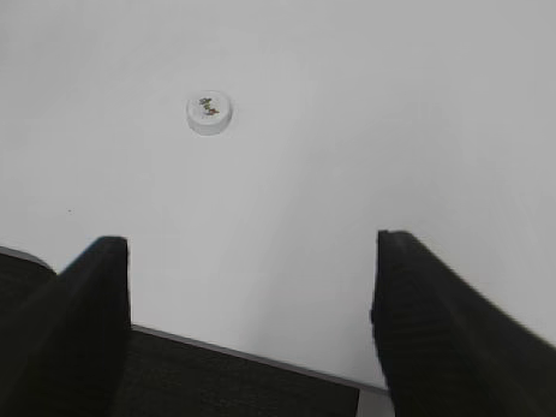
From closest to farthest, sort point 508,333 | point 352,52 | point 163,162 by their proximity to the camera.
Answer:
point 508,333
point 163,162
point 352,52

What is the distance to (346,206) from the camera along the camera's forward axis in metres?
0.379

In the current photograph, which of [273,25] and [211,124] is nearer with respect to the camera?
[211,124]

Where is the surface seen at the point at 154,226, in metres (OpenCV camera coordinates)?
(-0.077, 0.011, 0.368)

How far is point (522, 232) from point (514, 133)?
0.236 feet

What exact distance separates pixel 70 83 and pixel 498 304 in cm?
31.5

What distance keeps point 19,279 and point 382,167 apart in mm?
981

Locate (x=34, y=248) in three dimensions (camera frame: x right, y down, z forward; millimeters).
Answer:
(-148, 24, 358)

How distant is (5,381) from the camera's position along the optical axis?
0.237ft

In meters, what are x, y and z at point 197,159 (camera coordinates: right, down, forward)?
(-0.053, -0.033, 0.388)

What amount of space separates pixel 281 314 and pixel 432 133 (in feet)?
0.530

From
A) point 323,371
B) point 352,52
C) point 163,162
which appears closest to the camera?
point 323,371

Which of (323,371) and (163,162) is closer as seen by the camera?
(323,371)

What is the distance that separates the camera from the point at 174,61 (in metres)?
0.418

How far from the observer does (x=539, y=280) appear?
36.6cm

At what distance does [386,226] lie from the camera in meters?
0.375

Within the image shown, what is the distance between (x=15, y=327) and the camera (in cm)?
8.5

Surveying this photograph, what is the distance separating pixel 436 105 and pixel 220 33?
6.54 inches

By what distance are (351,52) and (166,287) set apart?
21.5 centimetres

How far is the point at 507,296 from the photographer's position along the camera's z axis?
361 mm

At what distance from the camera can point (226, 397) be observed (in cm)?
109.5

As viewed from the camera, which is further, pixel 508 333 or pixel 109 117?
pixel 109 117

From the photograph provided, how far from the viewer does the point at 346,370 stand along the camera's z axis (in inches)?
13.38
